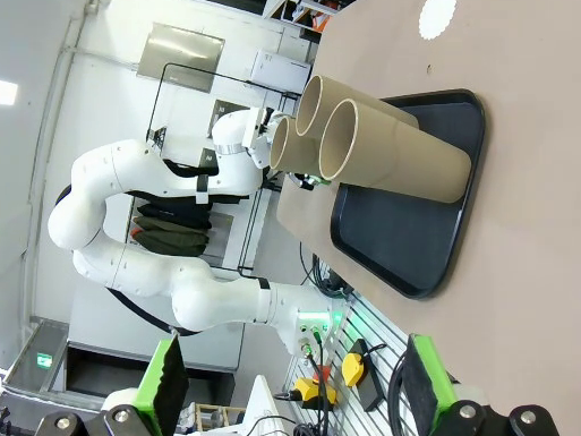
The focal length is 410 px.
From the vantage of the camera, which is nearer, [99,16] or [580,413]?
[580,413]

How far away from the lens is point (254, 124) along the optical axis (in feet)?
2.55

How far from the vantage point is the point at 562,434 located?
0.25m

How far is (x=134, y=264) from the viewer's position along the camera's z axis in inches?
33.60

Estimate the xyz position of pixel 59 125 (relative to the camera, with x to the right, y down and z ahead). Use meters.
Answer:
(-2.493, -1.020, 3.888)

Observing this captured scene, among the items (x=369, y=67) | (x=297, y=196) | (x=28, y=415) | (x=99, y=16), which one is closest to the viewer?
(x=369, y=67)

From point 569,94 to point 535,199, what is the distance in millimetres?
109

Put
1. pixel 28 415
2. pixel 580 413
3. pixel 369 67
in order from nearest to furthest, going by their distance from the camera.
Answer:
1. pixel 580 413
2. pixel 369 67
3. pixel 28 415

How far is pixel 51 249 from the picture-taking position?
404.9cm

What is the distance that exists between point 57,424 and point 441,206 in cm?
46.6

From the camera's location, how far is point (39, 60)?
10.306 feet

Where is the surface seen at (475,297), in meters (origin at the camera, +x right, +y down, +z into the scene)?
(0.195, 0.082, 0.397)

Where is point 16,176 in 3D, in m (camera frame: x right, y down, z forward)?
(-2.600, -0.414, 3.288)

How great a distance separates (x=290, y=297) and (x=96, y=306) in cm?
397.3

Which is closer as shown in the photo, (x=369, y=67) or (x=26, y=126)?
(x=369, y=67)

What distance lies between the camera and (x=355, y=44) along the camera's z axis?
85.1cm

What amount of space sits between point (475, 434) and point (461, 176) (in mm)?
390

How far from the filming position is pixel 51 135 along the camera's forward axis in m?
3.80

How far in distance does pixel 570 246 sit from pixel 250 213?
4.12 metres

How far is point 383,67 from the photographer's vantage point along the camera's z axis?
704 millimetres

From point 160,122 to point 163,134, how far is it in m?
0.15

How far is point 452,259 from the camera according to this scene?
0.44 m

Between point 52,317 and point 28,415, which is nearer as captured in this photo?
point 28,415
